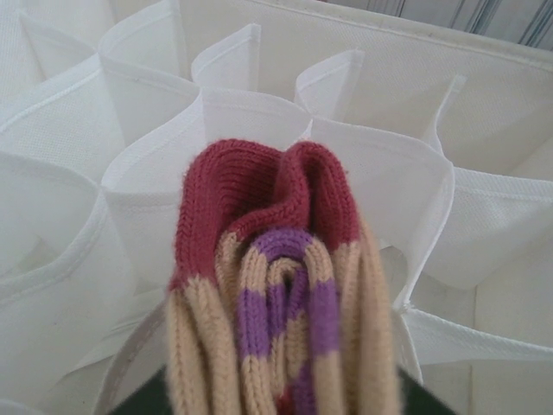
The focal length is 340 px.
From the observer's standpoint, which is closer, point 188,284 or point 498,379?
point 188,284

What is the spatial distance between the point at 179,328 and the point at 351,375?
32mm

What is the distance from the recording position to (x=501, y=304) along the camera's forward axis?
0.644 ft

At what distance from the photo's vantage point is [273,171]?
0.09 meters

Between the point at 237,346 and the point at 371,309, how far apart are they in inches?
1.03

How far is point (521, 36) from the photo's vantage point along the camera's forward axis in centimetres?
44.9

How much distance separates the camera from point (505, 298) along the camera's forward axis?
0.651ft

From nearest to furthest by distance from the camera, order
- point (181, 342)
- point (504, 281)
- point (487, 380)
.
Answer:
point (181, 342) < point (487, 380) < point (504, 281)

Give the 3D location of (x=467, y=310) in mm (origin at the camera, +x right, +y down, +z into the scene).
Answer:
(112, 61, 193)

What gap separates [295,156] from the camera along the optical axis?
0.265ft

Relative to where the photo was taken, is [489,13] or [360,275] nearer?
[360,275]

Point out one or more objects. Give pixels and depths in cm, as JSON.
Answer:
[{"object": "rolled beige sock", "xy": [276, 284], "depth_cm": 6.9}]

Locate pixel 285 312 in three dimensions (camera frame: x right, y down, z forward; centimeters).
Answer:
(0.3, 2.2, 6.8)

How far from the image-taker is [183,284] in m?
0.06

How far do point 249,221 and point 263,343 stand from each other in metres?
0.03

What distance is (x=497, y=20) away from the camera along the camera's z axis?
443 mm

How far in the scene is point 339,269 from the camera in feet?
0.23
